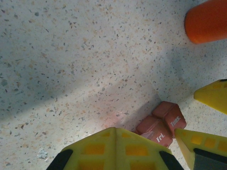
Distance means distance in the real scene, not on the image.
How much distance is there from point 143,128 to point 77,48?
11.2cm

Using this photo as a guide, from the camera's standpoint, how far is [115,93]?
154 mm

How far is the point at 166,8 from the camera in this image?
176 millimetres

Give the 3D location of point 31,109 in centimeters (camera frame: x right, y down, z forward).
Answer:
(-7.2, 2.2, 11.9)

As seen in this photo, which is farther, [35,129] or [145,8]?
[145,8]

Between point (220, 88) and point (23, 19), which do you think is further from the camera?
point (220, 88)

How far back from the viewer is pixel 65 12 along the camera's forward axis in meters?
0.125

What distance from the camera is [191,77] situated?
20.6cm

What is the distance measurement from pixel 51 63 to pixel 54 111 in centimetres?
4.5

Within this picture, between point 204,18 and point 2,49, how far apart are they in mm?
214

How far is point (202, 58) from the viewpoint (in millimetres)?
215

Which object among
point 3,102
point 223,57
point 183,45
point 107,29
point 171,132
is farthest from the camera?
point 223,57

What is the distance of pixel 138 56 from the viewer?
0.163 meters

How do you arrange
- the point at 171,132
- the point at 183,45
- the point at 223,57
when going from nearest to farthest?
the point at 171,132, the point at 183,45, the point at 223,57

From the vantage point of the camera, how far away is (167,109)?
0.534 ft

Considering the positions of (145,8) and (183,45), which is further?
(183,45)

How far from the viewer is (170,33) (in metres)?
0.182

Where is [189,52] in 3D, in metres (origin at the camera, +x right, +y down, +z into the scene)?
(0.112, -0.047, 0.201)

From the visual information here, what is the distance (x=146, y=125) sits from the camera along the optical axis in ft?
0.526

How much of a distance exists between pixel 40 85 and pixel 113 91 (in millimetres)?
72

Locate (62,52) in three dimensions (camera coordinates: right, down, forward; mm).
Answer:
(-47, -30, 127)

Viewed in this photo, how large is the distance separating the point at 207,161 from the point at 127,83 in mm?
102

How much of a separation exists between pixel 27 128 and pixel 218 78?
28.9 centimetres
